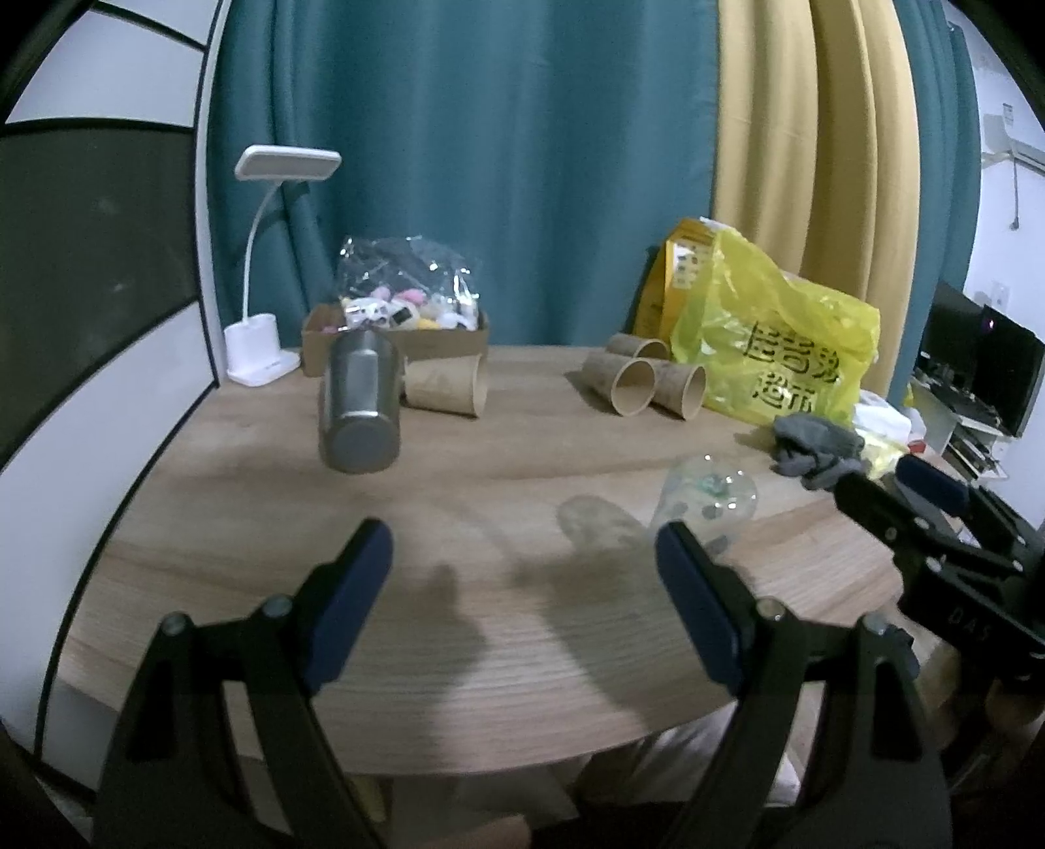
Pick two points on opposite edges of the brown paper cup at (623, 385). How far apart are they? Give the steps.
True size ≈ 9.7 cm
Edge pixels: (582, 377), (654, 391)
Apparent size = √((654 - 582)² + (391 - 377)²) = 73 px
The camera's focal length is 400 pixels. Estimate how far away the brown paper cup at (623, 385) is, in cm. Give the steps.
Distance = focal length × true size / apparent size = 400 × 9.7 / 73 = 53.2 cm
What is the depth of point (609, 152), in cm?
51.2
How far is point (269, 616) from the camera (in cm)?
6.6
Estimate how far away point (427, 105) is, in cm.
42.3
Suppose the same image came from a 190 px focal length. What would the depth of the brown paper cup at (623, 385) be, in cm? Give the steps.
Distance = focal length × true size / apparent size = 190 × 9.7 / 73 = 25.2 cm
